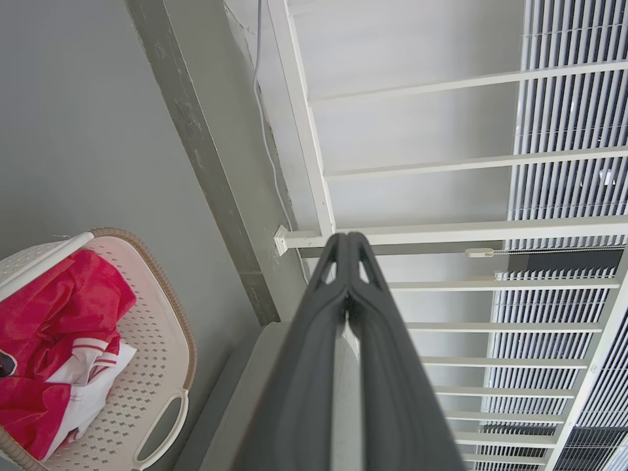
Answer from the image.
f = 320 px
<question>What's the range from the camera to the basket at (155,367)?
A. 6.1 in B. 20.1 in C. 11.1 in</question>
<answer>B</answer>
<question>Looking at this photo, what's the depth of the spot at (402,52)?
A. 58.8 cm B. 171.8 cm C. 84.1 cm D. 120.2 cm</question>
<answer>C</answer>
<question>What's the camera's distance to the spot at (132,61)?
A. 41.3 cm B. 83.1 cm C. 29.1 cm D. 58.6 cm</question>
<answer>D</answer>
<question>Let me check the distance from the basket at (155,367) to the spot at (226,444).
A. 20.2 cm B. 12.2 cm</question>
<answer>A</answer>
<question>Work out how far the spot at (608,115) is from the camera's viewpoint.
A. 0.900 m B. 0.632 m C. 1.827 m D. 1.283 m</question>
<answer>B</answer>
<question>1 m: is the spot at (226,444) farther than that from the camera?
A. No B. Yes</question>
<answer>A</answer>
